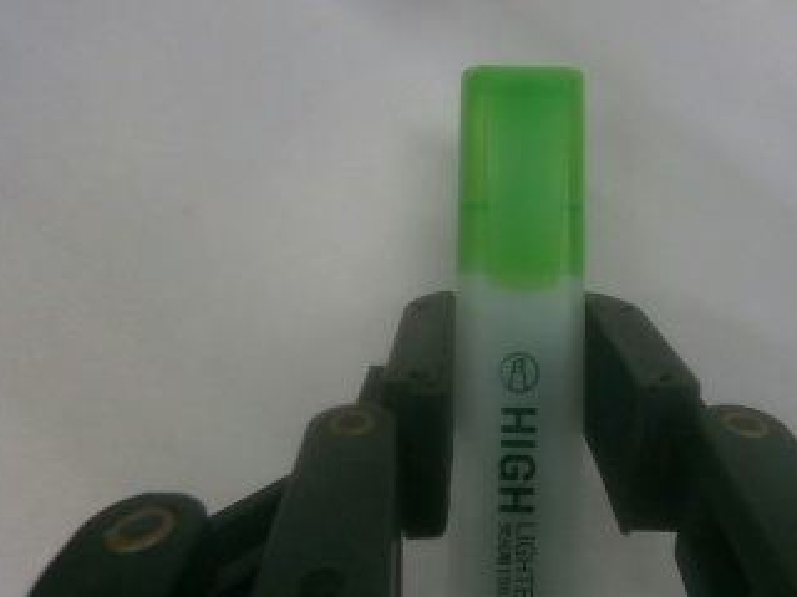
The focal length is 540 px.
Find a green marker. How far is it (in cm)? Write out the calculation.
Location: (519, 292)
Edges: (456, 330), (580, 333)
Span in pixels = √((580 − 456)² + (333 − 330)²) = 124 px
Actual span ≈ 1.9 cm
Depth = focal length × actual span / span in pixels = 540 × 1.9 / 124 = 8.3 cm
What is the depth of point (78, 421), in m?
0.125
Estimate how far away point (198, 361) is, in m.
0.126
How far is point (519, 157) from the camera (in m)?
0.081
